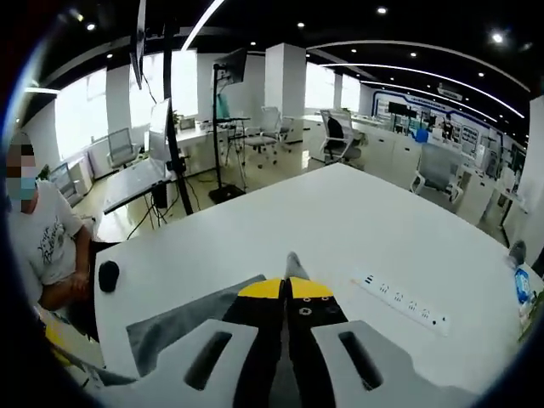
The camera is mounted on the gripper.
The point at (x=285, y=177) is at a depth of two hundred sixty-one centimetres.
In this image, the depth of the point at (x=413, y=298) is roughly twenty-seven centimetres.
From the viewpoint of this photo, the point at (x=252, y=68) is three hundred eighty-three centimetres away.
The scene depth at the point at (x=192, y=86) is three hundred twenty-six centimetres.
From where the picture was taken, the point at (x=167, y=82) is about forty-six centimetres away.
Of the point at (x=388, y=134) and the point at (x=341, y=64), nearest the camera position is the point at (x=388, y=134).
